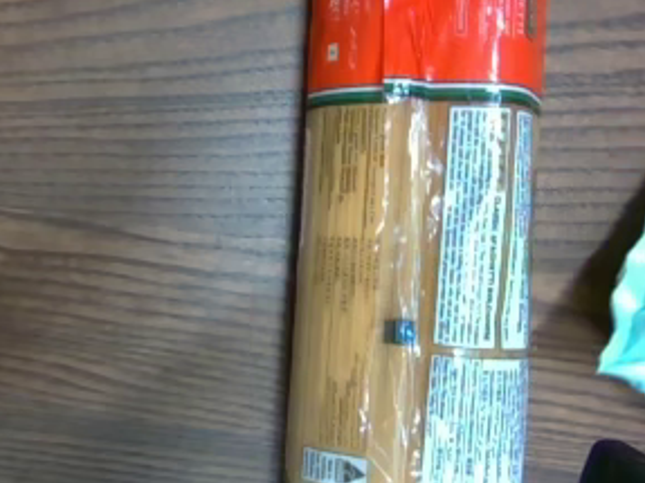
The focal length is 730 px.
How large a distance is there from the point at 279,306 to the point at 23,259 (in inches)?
3.81

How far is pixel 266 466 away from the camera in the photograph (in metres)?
0.273

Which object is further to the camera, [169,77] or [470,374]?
[169,77]

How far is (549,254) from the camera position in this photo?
292 millimetres

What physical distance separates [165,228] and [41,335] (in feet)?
0.200

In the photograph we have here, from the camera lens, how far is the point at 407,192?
238 mm

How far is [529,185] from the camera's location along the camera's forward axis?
0.249 m

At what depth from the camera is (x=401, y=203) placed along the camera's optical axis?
0.779 ft

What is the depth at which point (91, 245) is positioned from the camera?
0.854 ft

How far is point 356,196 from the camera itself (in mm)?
238

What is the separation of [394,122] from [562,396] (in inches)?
5.05

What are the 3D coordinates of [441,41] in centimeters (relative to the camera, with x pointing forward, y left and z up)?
(24.2, -3.7, 6.4)

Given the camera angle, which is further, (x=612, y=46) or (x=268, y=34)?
(x=612, y=46)

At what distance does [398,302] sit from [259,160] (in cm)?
7.5

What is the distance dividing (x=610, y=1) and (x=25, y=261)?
24.0cm

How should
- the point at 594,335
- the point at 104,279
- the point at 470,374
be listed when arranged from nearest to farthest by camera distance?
the point at 470,374 → the point at 104,279 → the point at 594,335

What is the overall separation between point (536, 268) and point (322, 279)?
0.091 meters

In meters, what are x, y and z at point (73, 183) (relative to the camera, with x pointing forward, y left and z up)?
(0.259, 0.092, 0.022)

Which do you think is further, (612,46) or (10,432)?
(612,46)

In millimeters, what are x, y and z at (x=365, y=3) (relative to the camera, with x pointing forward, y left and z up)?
(248, -13, 79)

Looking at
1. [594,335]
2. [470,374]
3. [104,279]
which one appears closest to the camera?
[470,374]

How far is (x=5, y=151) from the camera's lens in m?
0.254

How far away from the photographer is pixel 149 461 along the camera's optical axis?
0.870ft
